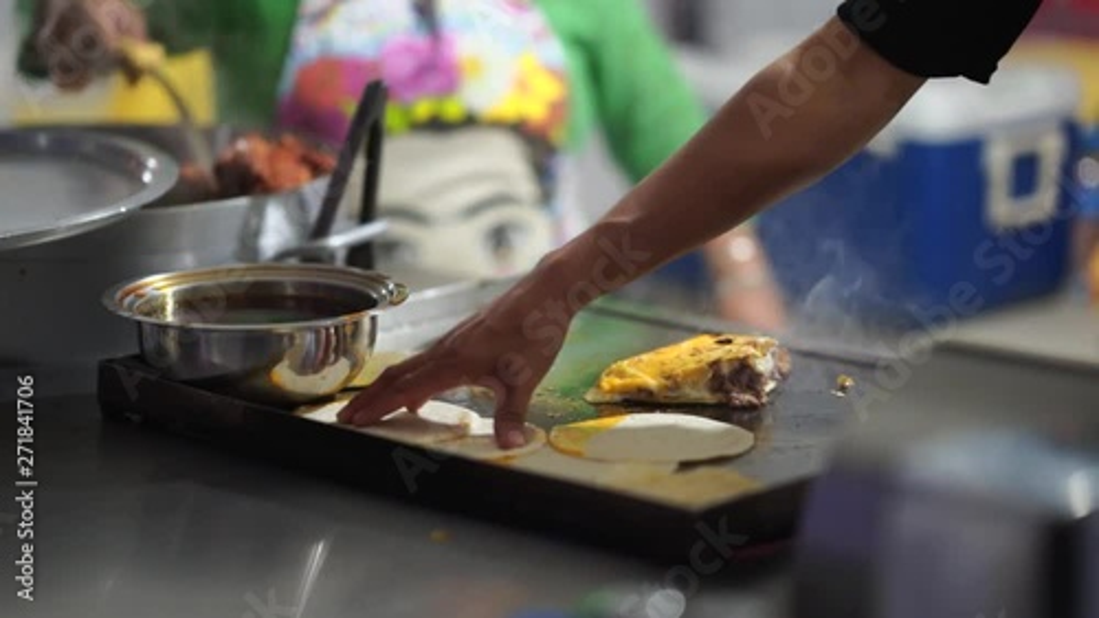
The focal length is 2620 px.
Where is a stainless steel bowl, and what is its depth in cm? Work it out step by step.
Pixel: (260, 326)
Endpoints: (108, 309), (376, 328)
Size in the image = sqrt((376 - 108)^2 + (328 - 309)^2) = 269 px
True size ≈ 19.0 cm
Distance from the camera = focal length * true size / size in the image = 2620 * 19.0 / 269 = 185.1 cm
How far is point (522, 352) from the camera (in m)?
1.776
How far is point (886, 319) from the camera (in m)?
3.759
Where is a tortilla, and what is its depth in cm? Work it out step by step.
Pixel: (651, 438)
Endpoints: (550, 438), (755, 438)
Size in the image = 755 - 550 = 205 px
True size ≈ 13.6 cm
Distance from the camera = focal length * true size / size in the image = 2620 * 13.6 / 205 = 173.8 cm
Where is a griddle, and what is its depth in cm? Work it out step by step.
Pixel: (554, 401)
Endpoints: (100, 401), (825, 454)
Size in the image = sqrt((825 - 100)^2 + (454 - 401)^2) = 727 px
True size ≈ 49.2 cm
Distance from the camera = focal length * true size / size in the image = 2620 * 49.2 / 727 = 177.3 cm
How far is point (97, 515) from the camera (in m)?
1.751
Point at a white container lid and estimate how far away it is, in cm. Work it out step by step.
Pixel: (924, 108)
Endpoints: (682, 69), (1078, 108)
Size in the image = sqrt((1078 - 682)^2 + (108 - 69)^2) = 398 px
True size ≈ 57.8 cm
Distance from the camera = focal length * true size / size in the image = 2620 * 57.8 / 398 = 380.5 cm
